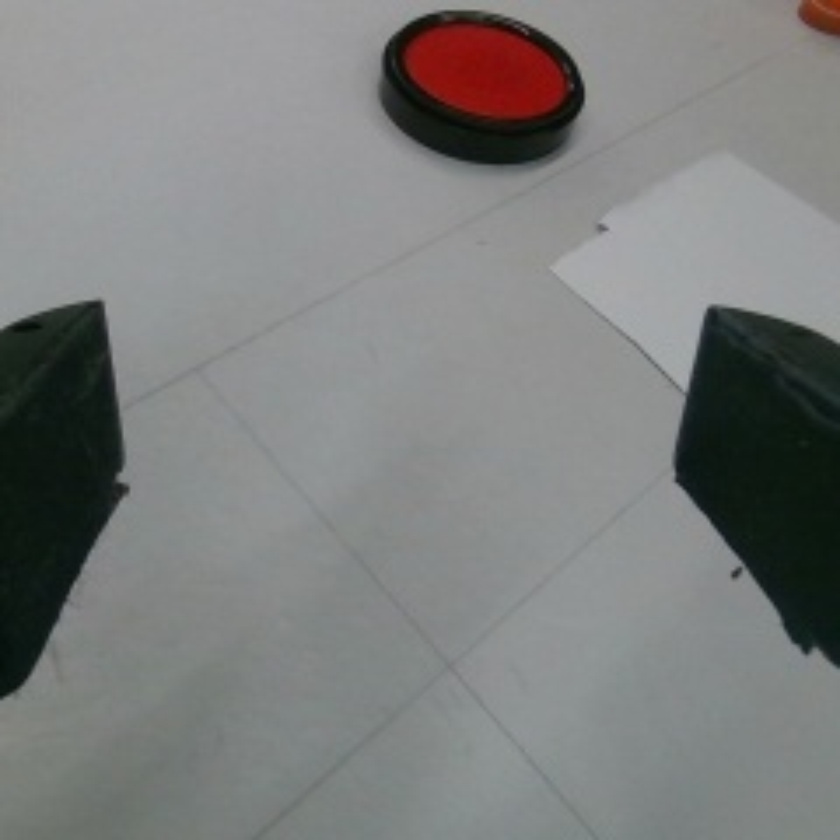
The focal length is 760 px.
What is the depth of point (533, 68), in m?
0.256
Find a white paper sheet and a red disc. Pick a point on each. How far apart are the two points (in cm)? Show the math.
White paper sheet: pixel (712, 239), depth ≈ 23.7 cm
Red disc: pixel (477, 64), depth ≈ 25.3 cm
Offset in the image plane ≈ 9.4 cm
Depth offset = 25.3 - 23.7 = 1.6 cm
Total distance = sqrt(offset in the image plane^2 + depth offset^2) = sqrt(9.4^2 + 1.6^2) = 9.5 cm
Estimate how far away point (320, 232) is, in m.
0.218
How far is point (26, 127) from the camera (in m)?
0.228
